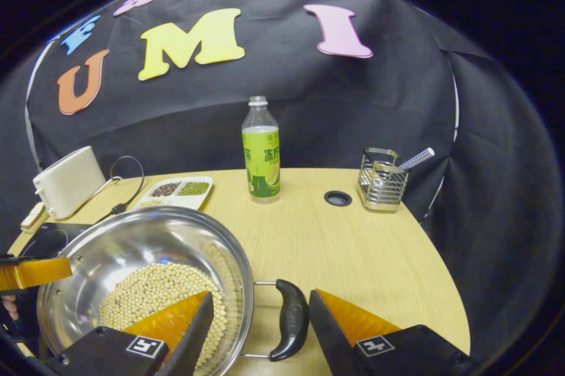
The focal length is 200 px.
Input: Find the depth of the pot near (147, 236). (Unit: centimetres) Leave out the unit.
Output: 24.9
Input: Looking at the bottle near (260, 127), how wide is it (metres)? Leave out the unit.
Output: 0.058
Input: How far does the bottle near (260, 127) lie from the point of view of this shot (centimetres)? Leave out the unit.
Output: 29.5
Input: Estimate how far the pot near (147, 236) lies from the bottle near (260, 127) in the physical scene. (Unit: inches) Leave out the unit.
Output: 9.9
